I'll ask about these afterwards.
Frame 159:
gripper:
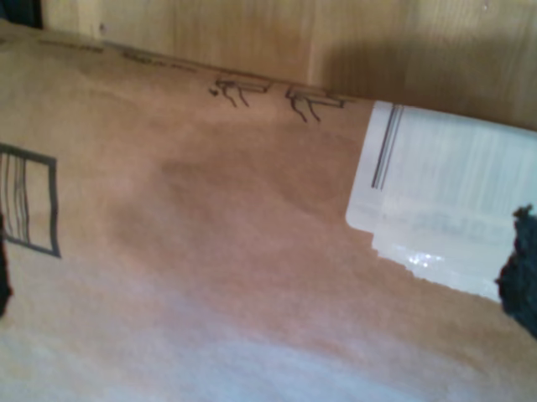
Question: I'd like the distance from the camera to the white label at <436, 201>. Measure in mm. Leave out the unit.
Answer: 140

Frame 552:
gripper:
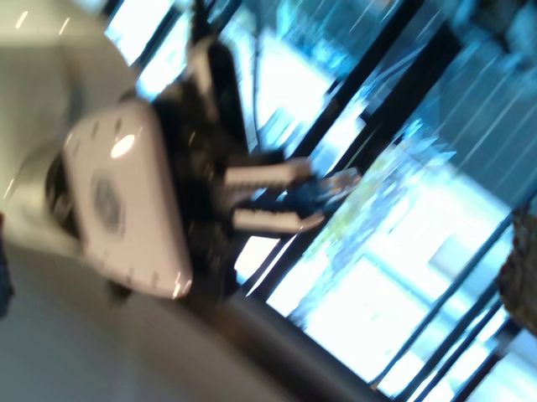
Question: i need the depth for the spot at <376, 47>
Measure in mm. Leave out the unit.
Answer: 2647

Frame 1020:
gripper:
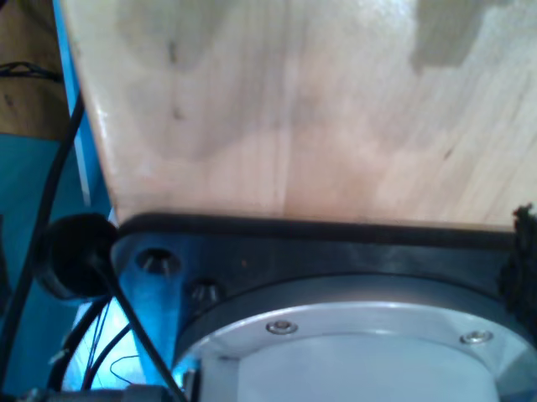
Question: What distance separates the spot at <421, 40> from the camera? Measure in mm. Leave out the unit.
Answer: 97

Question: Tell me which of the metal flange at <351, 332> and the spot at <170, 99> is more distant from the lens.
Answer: metal flange at <351, 332>

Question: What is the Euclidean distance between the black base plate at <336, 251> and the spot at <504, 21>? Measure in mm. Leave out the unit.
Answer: 67

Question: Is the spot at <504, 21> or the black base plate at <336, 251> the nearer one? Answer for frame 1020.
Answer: spot at <504, 21>

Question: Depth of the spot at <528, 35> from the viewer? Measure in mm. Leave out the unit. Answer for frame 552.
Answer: 1698

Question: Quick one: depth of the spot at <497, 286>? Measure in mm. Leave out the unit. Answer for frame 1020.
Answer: 144

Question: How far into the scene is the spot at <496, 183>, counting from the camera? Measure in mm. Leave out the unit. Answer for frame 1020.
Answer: 124

